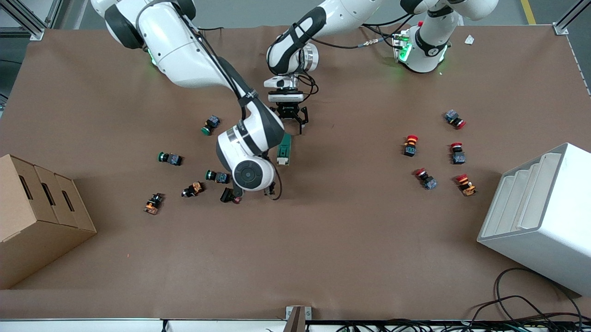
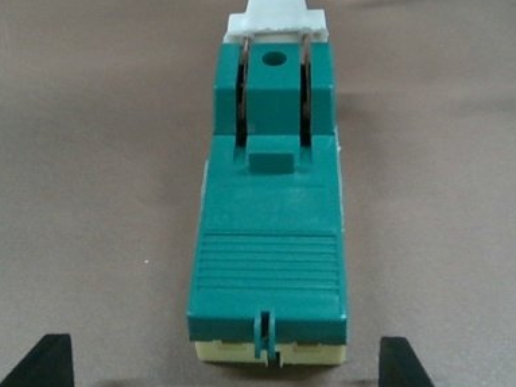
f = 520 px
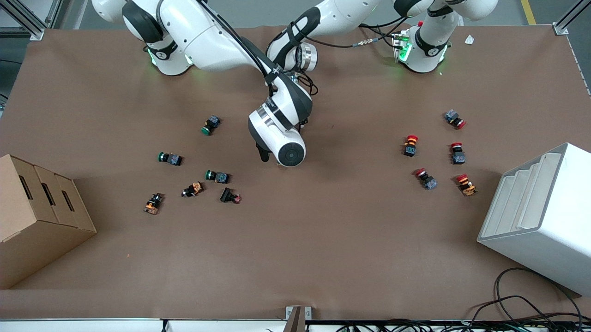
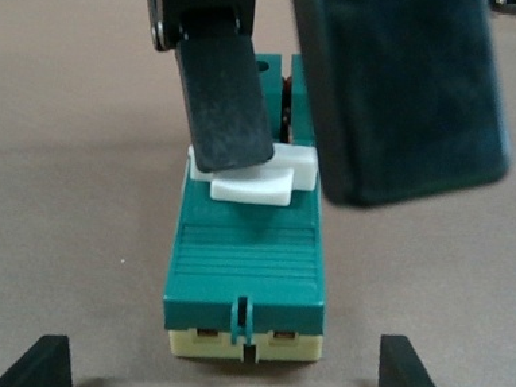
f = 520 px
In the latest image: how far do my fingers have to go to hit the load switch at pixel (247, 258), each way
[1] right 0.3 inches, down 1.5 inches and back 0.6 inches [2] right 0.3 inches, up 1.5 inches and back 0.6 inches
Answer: 2
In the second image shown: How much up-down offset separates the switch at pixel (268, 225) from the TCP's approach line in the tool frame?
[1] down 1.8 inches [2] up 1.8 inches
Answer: 2
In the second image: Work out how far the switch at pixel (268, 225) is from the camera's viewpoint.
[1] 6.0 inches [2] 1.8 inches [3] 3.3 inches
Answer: 1
